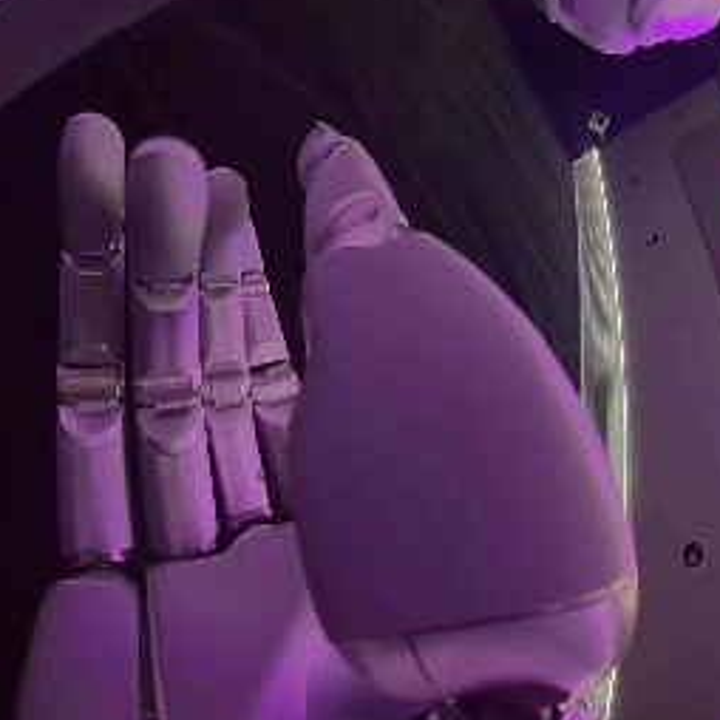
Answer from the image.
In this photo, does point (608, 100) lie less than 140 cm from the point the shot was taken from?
No
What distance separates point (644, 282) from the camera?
159.1 cm from the camera.
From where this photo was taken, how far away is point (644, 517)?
Estimated at 113.1 cm.
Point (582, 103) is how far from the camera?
Looks like 220.4 cm.
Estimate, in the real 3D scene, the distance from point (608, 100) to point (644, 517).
I'd say 227.2 cm.
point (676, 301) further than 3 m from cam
No
